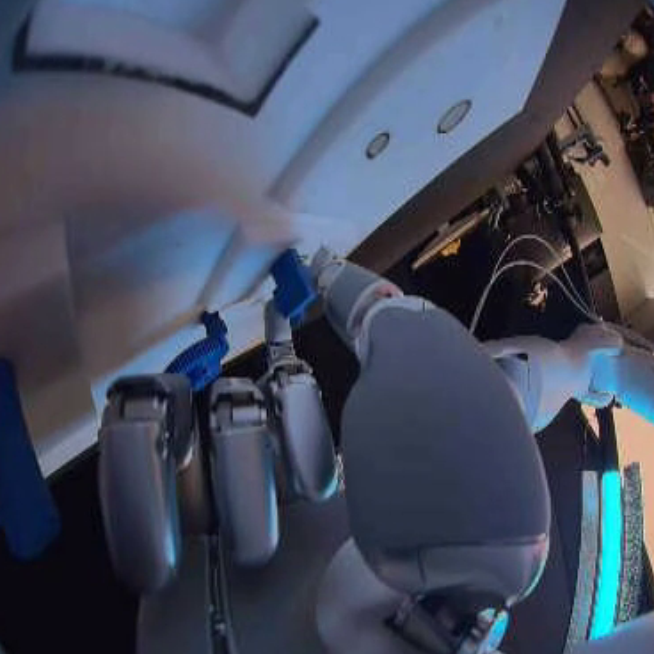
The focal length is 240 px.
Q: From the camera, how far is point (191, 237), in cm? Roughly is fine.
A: Approx. 8 centimetres.
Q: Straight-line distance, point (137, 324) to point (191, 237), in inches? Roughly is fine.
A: Approx. 2 inches.
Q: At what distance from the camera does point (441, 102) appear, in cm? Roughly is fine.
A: Approx. 8 centimetres.
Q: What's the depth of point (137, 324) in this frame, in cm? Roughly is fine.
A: Approx. 9 centimetres.
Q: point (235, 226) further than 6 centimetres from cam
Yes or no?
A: Yes.
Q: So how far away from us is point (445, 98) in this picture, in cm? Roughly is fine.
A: Approx. 8 centimetres.
